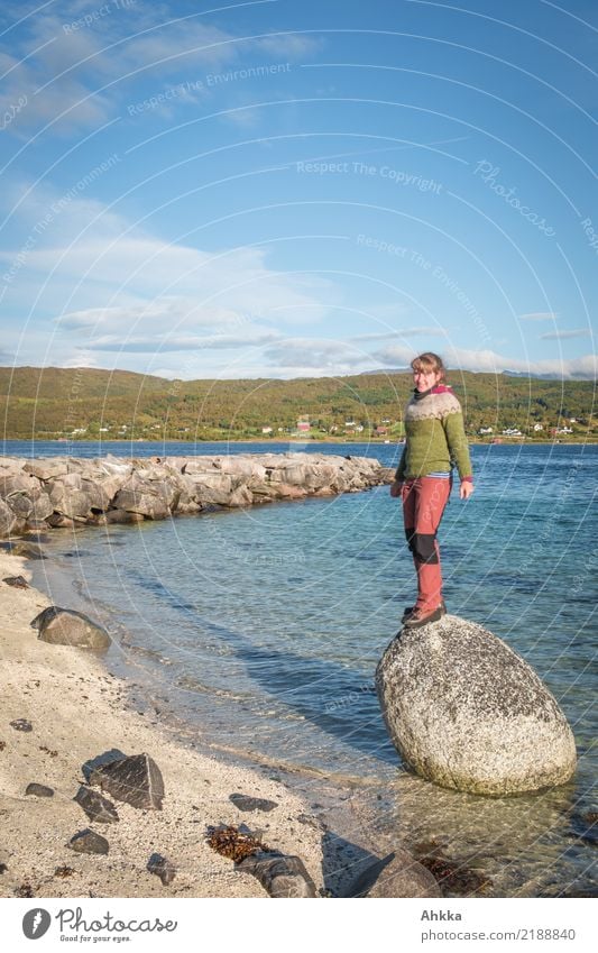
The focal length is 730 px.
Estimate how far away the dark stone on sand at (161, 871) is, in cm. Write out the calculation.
Edges: (149, 858), (173, 880)
True size ~ 30.8 cm
Size in the image = sqrt((173 - 149)**2 + (880 - 858)**2) = 33 px
Distance = focal length * true size / size in the image = 730 * 30.8 / 33 = 681.3 cm
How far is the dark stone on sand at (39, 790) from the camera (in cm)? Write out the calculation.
Edges: (25, 788), (53, 792)
True size ~ 30.7 cm
Size in the image = sqrt((53 - 25)**2 + (792 - 788)**2) = 28 px
Distance = focal length * true size / size in the image = 730 * 30.7 / 28 = 800.4 cm
